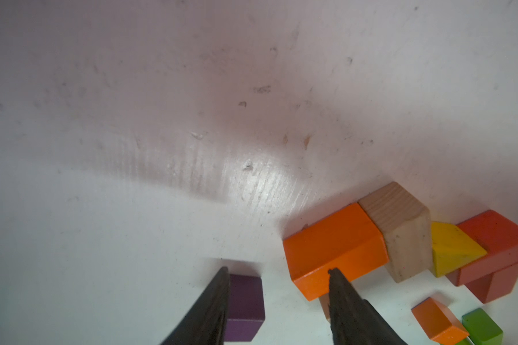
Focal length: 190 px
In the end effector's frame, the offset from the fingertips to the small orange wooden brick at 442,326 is 18 centimetres to the right, 15 centimetres down and 5 centimetres forward.
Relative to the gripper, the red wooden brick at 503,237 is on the right.
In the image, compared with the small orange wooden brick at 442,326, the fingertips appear higher.
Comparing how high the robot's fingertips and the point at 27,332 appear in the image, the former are higher.
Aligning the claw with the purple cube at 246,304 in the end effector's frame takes 2 centimetres to the left and 5 centimetres down.
